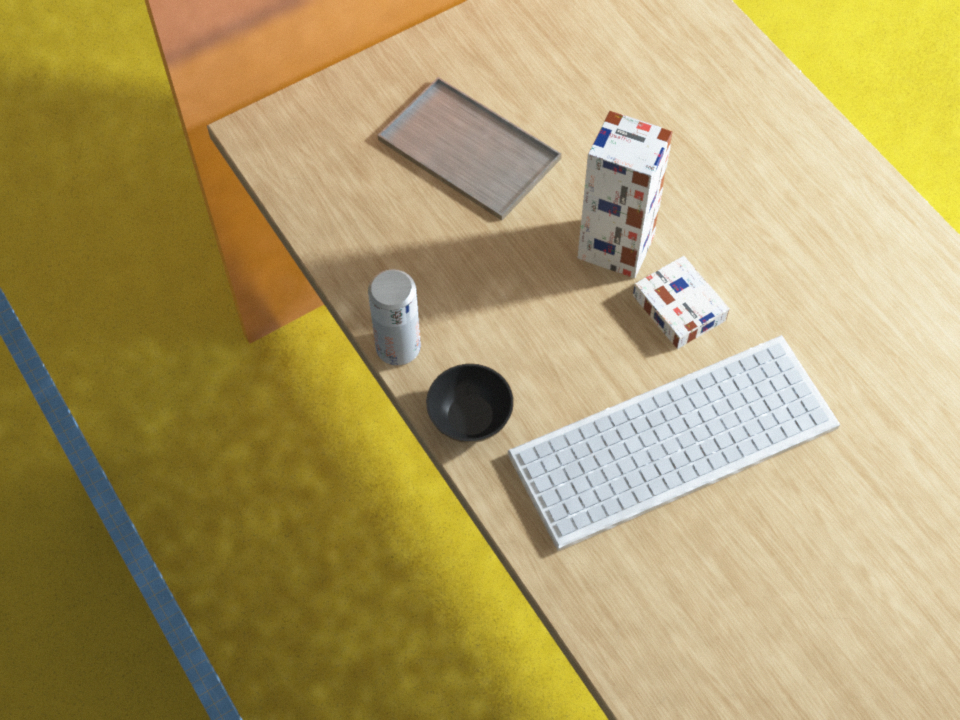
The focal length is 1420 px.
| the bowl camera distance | 165 cm. |
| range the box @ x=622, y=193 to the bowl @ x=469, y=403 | 30 cm. |
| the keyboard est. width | 13 cm. |
